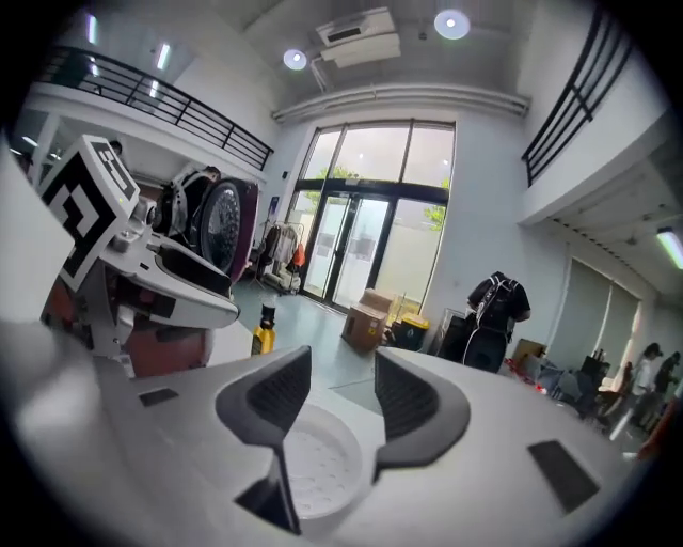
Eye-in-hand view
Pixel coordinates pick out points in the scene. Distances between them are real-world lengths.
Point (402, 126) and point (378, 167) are 1.21m apart.
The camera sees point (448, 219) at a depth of 2.21m.
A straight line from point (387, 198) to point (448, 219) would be 1.21m long.
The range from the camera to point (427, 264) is 2.56m.
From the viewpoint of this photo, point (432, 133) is 2.45m away.
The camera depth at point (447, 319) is 1.61m.
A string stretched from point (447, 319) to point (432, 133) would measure 3.56m.
